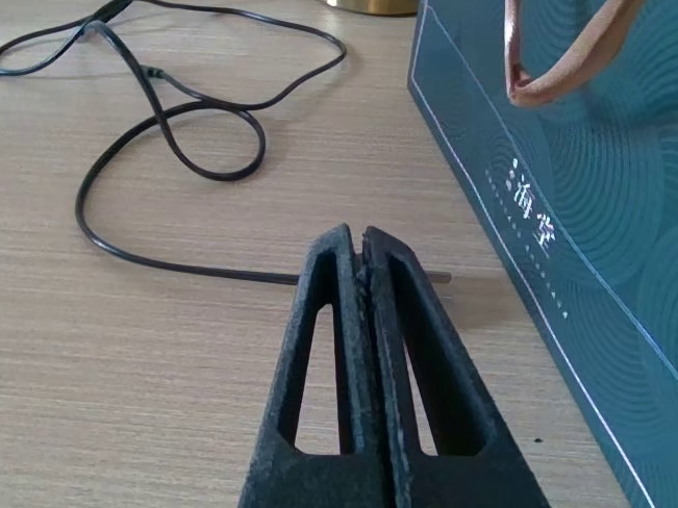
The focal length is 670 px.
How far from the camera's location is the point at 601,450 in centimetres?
25.9

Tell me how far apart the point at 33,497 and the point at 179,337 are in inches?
3.25

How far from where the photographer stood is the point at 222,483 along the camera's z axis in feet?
0.78

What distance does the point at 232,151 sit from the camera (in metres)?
0.37

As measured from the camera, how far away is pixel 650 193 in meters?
0.21

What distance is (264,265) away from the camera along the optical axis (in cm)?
31.2

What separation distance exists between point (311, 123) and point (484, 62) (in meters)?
0.12

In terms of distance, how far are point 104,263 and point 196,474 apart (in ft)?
0.39

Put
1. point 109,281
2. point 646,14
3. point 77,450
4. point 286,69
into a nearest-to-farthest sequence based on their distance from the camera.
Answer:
point 646,14 < point 77,450 < point 109,281 < point 286,69

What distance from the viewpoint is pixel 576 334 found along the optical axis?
0.866 feet

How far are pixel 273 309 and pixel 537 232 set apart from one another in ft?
0.38

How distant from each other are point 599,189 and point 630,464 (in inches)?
3.83

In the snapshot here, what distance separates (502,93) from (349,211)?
0.305ft

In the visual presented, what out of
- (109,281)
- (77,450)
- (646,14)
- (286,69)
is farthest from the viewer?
(286,69)

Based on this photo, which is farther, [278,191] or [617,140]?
[278,191]

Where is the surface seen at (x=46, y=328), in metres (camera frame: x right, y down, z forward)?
(-0.126, 0.032, 0.280)

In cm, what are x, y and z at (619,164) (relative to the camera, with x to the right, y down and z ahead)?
(9.0, -2.9, 22.2)

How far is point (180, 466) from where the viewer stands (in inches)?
9.45

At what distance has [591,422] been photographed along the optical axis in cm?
26.2

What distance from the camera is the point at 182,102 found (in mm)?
401

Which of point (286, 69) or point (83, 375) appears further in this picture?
point (286, 69)

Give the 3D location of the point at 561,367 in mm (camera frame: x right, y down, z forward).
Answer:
(91, 47, 279)
